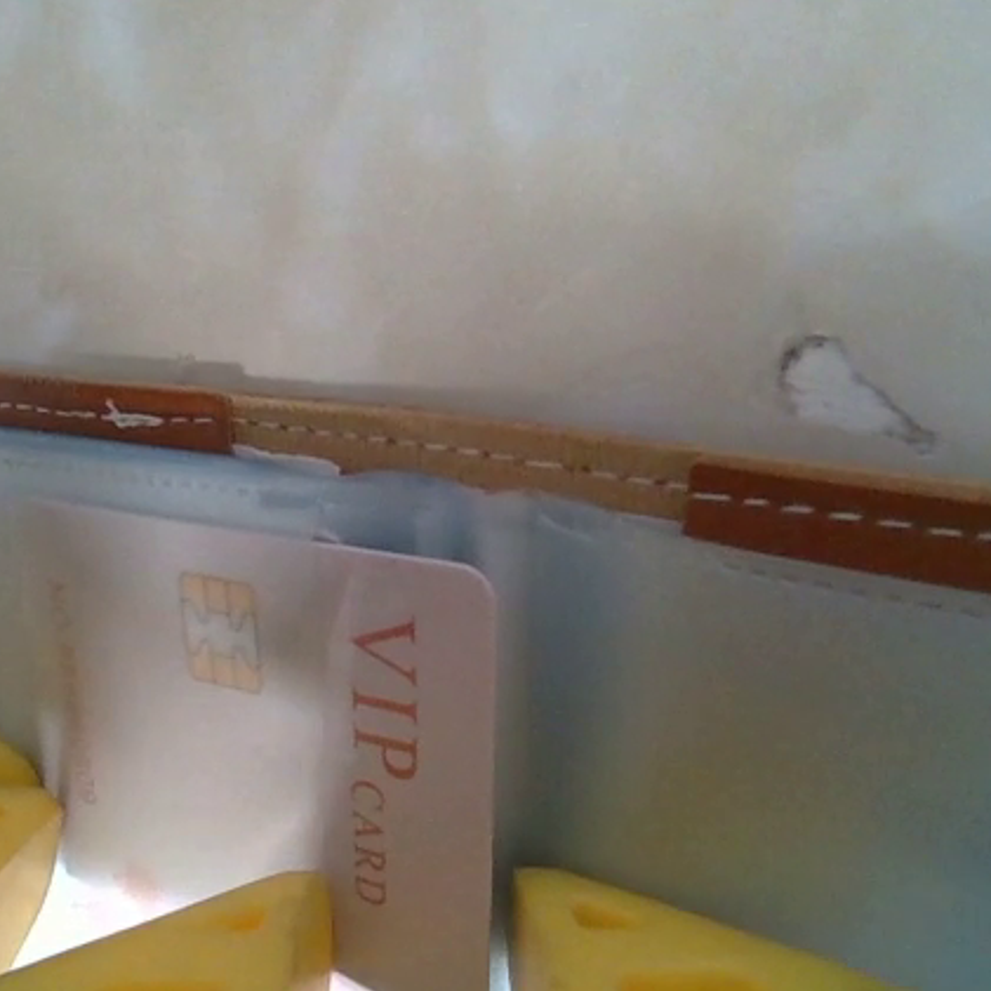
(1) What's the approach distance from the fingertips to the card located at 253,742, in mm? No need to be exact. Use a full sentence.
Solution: Along the gripper's pointing direction, the card located at 253,742 lies ahead of the fingertips by 7 millimeters.
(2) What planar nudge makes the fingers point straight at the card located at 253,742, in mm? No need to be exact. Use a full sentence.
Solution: The lateral and vertical move bringing the gripper in line with the card located at 253,742 is 17 millimeters to the left and 16 millimeters up.
